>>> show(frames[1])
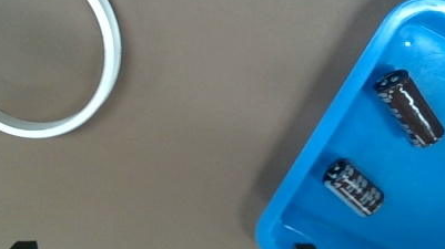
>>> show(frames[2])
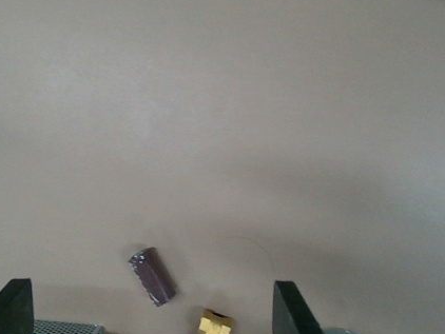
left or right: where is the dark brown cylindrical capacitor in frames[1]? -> Right.
